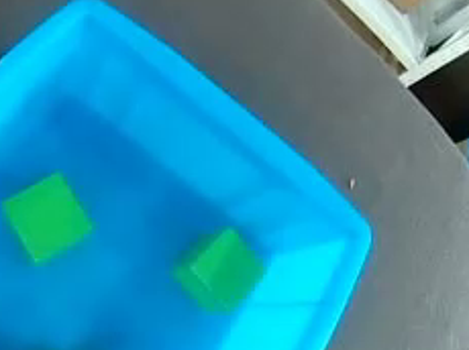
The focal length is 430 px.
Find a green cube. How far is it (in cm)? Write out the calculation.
Pixel: (49, 222)
Edge pixels: (30, 188), (64, 248)
Span in the image = √((64 - 30)² + (248 - 188)²) = 69 px
Physical span ≈ 2.9 cm
Depth = focal length · physical span / span in the image = 430 · 2.9 / 69 = 18.1 cm
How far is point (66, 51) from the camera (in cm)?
17.5
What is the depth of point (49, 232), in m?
0.17
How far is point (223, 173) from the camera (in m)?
0.20
